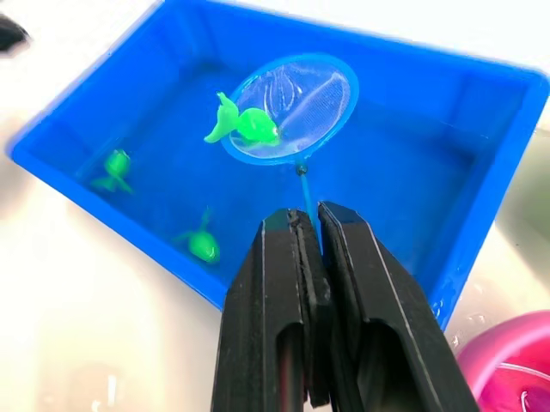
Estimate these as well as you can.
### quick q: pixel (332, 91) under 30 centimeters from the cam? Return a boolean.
true

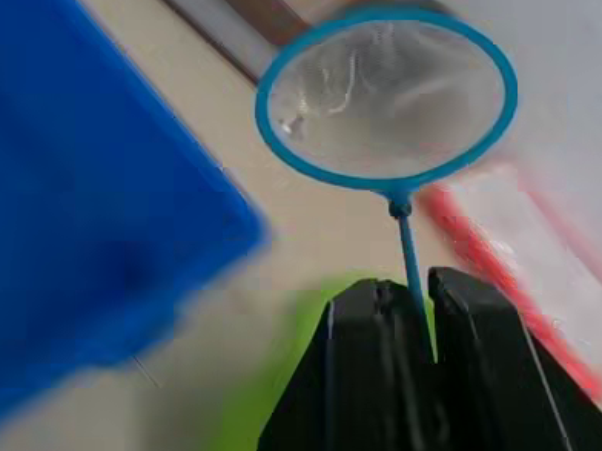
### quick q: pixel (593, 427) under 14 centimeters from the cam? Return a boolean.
true

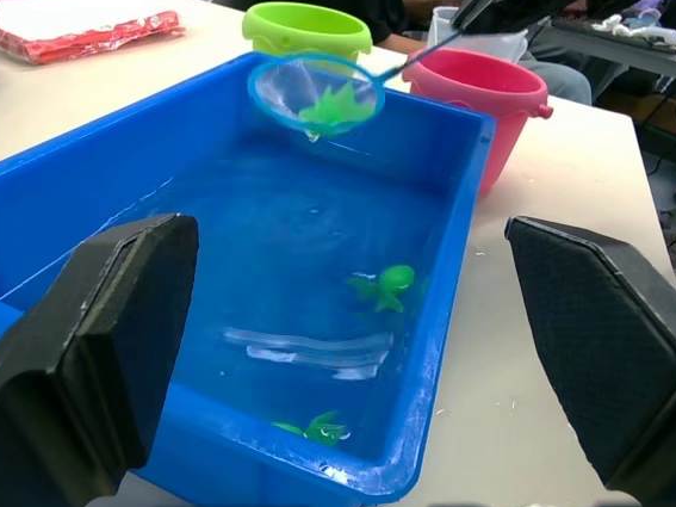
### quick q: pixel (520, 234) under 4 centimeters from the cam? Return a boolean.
false

